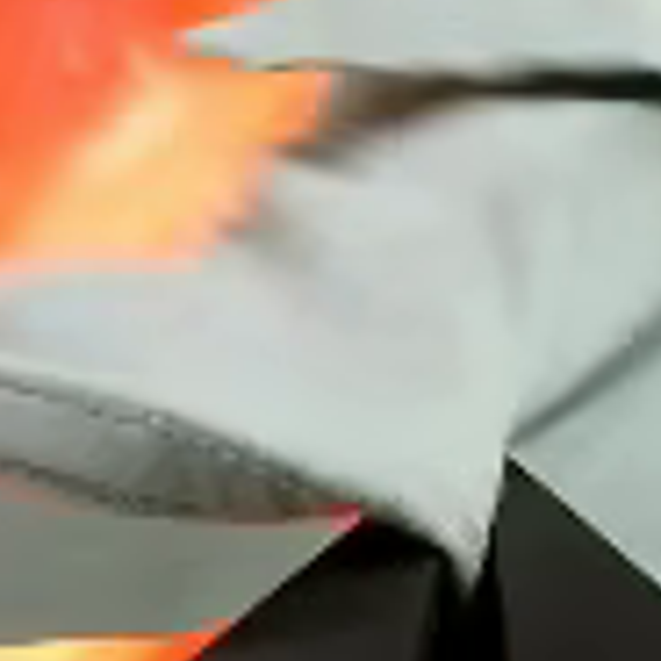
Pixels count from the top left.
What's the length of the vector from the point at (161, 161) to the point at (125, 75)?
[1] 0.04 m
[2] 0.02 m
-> [1] 0.04 m
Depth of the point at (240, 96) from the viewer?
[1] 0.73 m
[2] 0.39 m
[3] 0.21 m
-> [1] 0.73 m
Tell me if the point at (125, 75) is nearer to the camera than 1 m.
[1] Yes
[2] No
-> [1] Yes
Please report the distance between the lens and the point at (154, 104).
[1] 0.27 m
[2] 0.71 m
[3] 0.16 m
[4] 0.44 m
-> [2] 0.71 m
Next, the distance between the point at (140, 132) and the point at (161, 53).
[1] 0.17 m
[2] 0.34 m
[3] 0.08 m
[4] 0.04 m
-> [4] 0.04 m
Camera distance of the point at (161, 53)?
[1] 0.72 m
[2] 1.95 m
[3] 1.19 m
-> [1] 0.72 m
